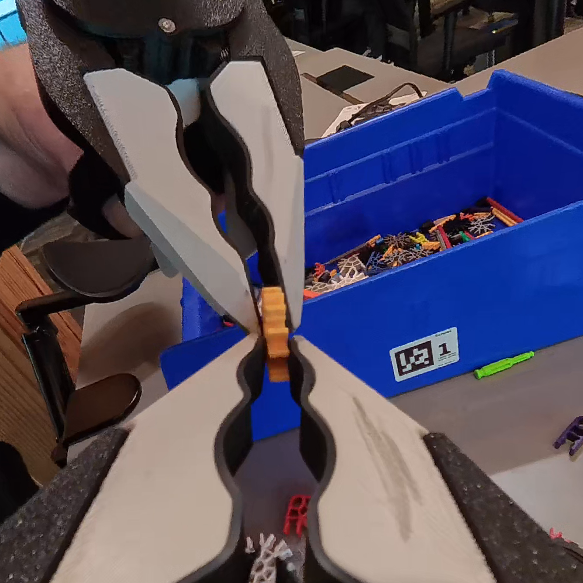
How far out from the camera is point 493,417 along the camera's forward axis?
0.269m

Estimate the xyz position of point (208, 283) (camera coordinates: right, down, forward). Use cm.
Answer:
(-2.8, 0.0, 16.1)

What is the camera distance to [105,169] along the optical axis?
0.540ft

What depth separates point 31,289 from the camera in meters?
0.721

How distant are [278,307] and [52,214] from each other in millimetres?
231

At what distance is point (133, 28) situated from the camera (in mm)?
182

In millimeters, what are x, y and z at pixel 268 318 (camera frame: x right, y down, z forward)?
(-7, 10, 140)

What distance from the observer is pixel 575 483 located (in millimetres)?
224

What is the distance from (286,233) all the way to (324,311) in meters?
0.082

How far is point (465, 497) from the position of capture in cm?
7.6

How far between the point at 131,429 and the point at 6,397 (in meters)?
0.716

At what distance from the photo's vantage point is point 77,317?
64.08 inches

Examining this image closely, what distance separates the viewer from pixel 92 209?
198mm

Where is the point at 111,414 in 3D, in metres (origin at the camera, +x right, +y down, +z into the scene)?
(-0.147, 0.102, 0.366)

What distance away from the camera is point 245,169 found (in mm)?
179
